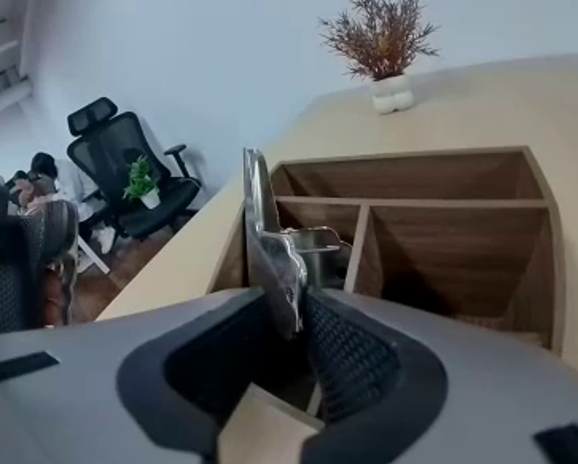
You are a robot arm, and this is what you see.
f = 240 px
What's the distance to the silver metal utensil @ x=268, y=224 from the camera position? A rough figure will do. Depth: 13 cm.
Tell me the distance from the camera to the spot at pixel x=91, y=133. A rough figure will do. 117 cm, roughly.
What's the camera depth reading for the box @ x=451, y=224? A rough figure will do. I'd estimate 11 cm.
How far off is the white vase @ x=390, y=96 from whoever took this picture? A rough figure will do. It's about 43 cm away.
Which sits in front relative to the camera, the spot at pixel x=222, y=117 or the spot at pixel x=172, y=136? That's the spot at pixel x=222, y=117.
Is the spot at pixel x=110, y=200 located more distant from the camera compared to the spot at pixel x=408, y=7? Yes.
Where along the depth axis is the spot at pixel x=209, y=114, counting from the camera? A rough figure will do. Its depth is about 112 cm.
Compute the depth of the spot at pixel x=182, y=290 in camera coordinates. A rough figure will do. I'd say 31 cm.
